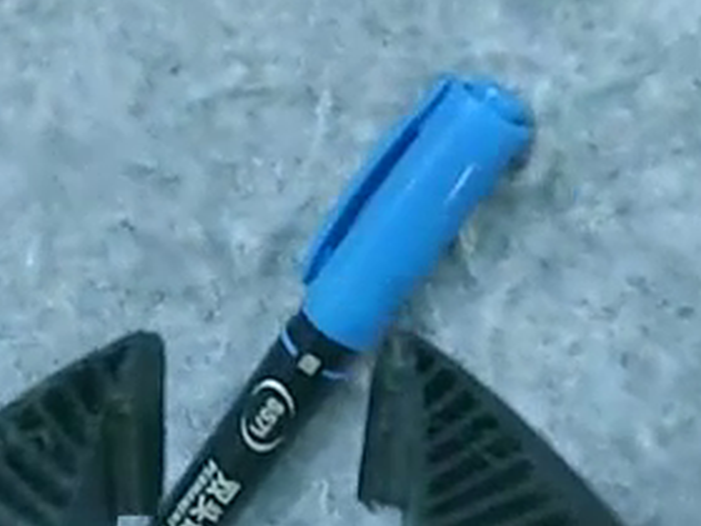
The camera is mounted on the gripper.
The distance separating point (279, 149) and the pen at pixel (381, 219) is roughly 23 millimeters.
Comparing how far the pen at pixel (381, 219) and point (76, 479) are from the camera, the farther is the pen at pixel (381, 219).
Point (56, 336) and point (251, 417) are 43 millimeters apart.
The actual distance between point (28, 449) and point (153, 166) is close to 80 millimeters.
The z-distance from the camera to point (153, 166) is 180 millimeters.
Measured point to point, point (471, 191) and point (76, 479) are 71 millimeters apart.
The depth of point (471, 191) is 154 millimeters.
